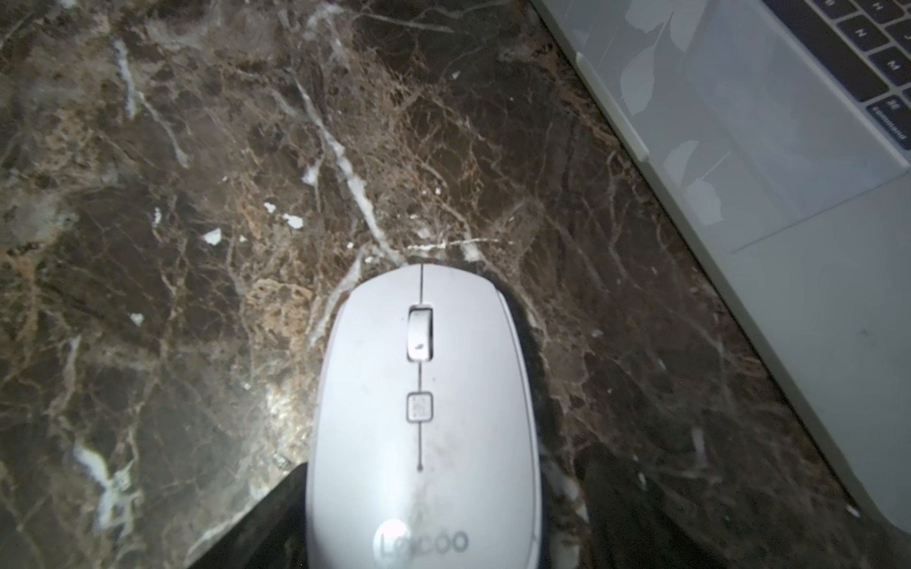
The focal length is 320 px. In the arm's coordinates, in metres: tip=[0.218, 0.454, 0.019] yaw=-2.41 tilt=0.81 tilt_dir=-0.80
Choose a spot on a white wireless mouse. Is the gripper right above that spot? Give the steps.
White wireless mouse: at (425, 471)
Where the gripper would land: (453, 474)
Gap right in the picture: about -0.006 m
Gap up in the picture: about 0.004 m
Picture right, in the arm's axes = (cos(yaw), sin(yaw)) = (cos(-2.41), sin(-2.41)) = (-0.744, -0.668)
Picture up, in the arm's axes = (-sin(yaw), cos(yaw)) = (0.668, -0.744)
Move = gap right * picture right + gap up * picture up = -0.006 * (-0.744, -0.668) + 0.004 * (0.668, -0.744) = (0.007, 0.001) m
Goal = tip + move = (0.218, 0.454) + (0.007, 0.001) = (0.225, 0.455) m
Distance to move = sqrt(0.007^2 + 0.001^2) = 0.007 m
Lined up (within 0.02 m)? 0.007 < 0.02, so yes
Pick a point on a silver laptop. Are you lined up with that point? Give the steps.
Silver laptop: at (754, 97)
Where the gripper would land: (453, 474)
Gap right in the picture: about 0.121 m
Gap up in the picture: about 0.129 m
Picture right, in the arm's axes = (cos(yaw), sin(yaw)) = (cos(-2.41), sin(-2.41)) = (-0.744, -0.668)
Picture up, in the arm's axes = (-sin(yaw), cos(yaw)) = (0.668, -0.744)
Move = gap right * picture right + gap up * picture up = 0.121 * (-0.744, -0.668) + 0.129 * (0.668, -0.744) = (-0.004, -0.177) m
Goal = tip + move = (0.218, 0.454) + (-0.004, -0.177) = (0.214, 0.277) m
Distance to move = sqrt((-0.004)^2 + (-0.177)^2) = 0.177 m
Lined up (within 0.02 m)? 0.177 >= 0.02, so no
